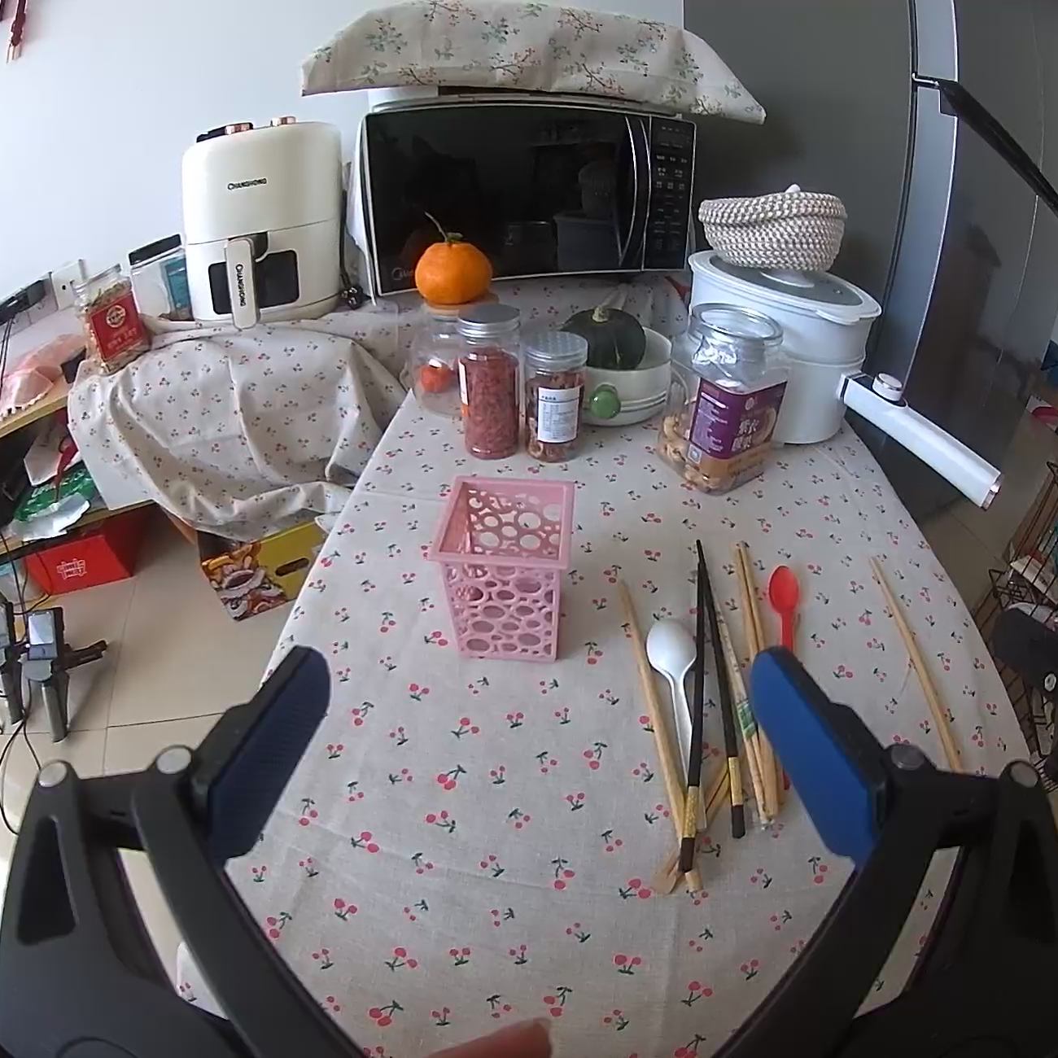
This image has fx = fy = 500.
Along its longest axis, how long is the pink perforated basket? It's 11.9 centimeters long.
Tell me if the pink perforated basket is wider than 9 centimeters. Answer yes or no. No
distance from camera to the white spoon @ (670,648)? It's roughly 32.0 centimeters from the lens.
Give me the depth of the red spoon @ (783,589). Depth: 36.4 centimeters.
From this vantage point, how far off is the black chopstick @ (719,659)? Estimated at 31.7 centimeters.
